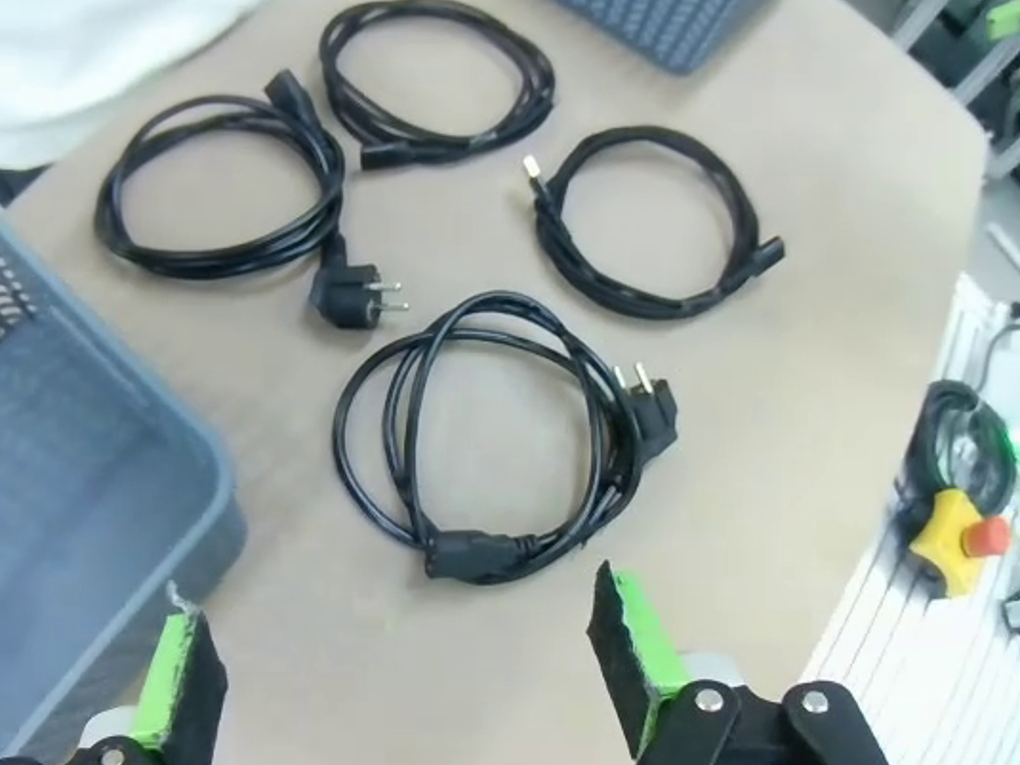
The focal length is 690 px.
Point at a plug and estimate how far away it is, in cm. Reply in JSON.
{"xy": [346, 294], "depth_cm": 37.5}
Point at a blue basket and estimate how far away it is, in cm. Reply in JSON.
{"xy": [10, 489], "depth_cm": 34.8}
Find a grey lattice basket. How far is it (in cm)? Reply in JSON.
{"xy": [672, 16], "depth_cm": 44.1}
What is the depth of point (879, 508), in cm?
40.7
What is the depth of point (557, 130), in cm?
45.9
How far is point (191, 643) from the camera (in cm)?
12.5
